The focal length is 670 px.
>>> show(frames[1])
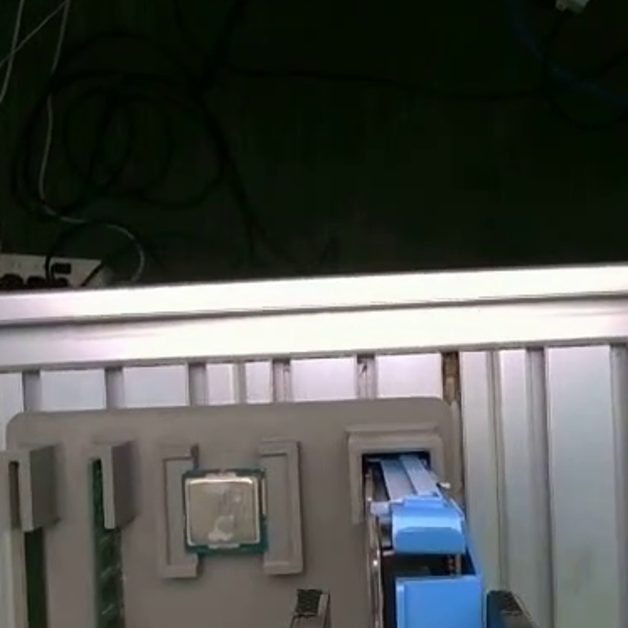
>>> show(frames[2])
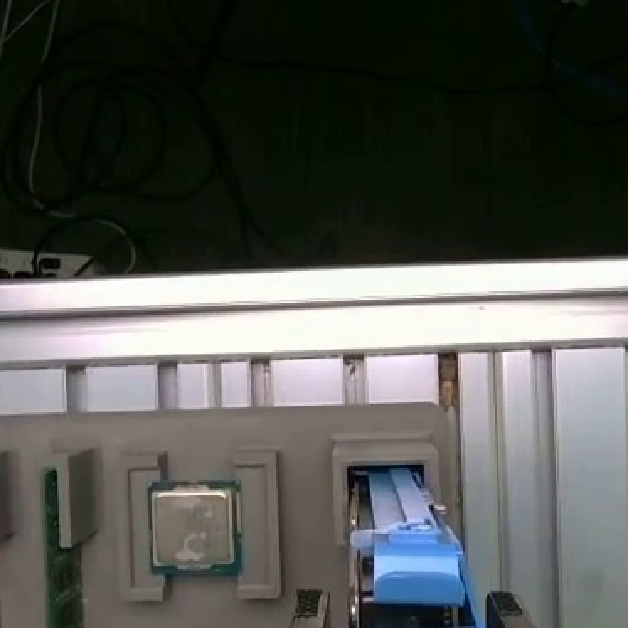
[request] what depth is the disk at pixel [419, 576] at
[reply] 0.129 meters
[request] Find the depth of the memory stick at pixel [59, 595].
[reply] 0.255 meters
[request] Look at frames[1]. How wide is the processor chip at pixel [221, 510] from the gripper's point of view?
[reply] 0.035 meters
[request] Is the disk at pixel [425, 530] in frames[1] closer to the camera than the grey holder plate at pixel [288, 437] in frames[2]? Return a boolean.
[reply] True
